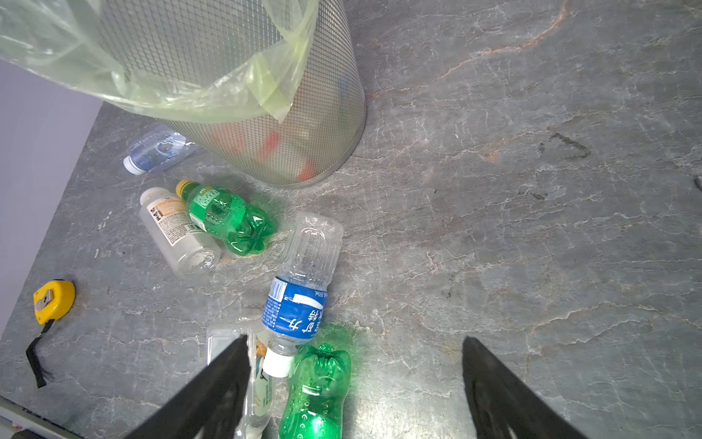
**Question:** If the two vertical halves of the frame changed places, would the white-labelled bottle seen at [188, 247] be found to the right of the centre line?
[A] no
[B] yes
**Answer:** B

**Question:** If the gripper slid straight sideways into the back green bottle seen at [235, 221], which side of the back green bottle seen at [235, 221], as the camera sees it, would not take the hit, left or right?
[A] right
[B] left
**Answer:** B

